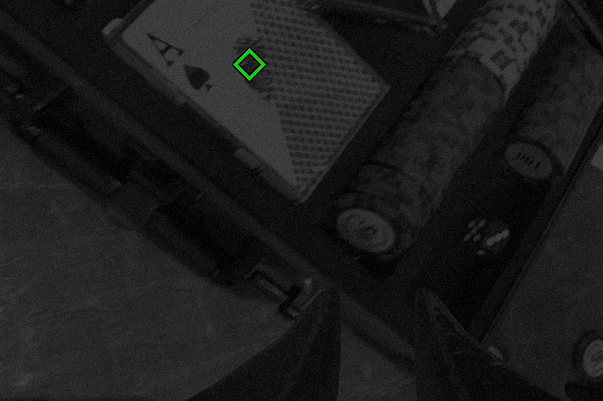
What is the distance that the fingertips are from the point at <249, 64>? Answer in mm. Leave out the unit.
114

